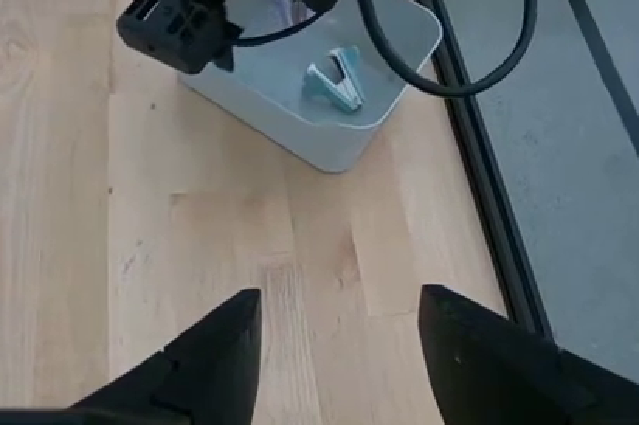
Looking down the gripper's axis, the fingertips are behind the white bin at (324, 134) by 0.274 m.
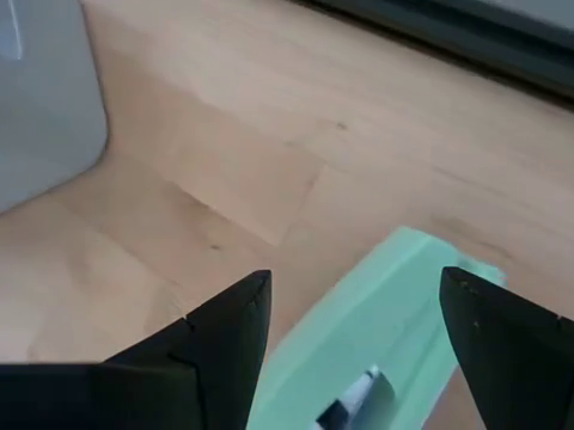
Looking down the gripper's axis, the fingertips are behind the light grey bin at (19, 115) by 0.081 m.
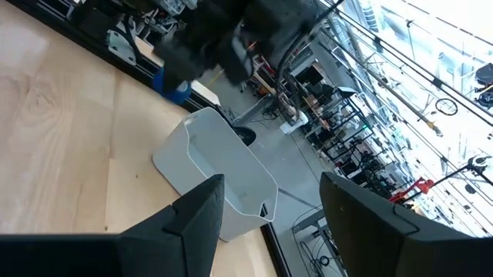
Looking down the gripper's axis, the fingertips are behind the white bin at (202, 151) by 0.338 m.
